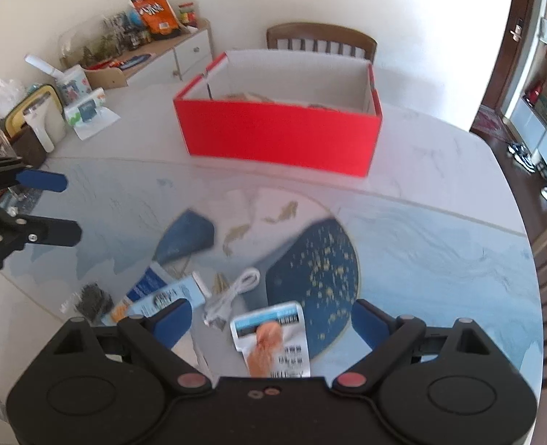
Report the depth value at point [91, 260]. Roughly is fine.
about 12 inches
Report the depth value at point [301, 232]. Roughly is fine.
about 13 inches
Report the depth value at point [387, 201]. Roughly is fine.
about 14 inches
